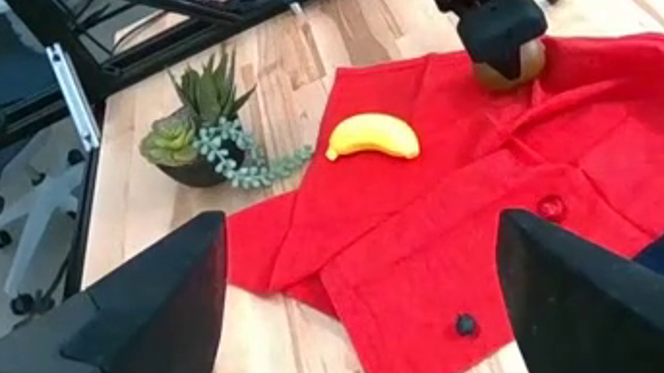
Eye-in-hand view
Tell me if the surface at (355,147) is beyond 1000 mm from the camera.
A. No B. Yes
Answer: A. No
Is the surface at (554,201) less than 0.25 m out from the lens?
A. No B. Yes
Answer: A. No
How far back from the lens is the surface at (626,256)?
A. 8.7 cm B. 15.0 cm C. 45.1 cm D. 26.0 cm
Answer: C. 45.1 cm
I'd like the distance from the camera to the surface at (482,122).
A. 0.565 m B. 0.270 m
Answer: A. 0.565 m
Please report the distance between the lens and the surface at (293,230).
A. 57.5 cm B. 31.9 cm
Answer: A. 57.5 cm
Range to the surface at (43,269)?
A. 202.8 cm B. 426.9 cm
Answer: A. 202.8 cm
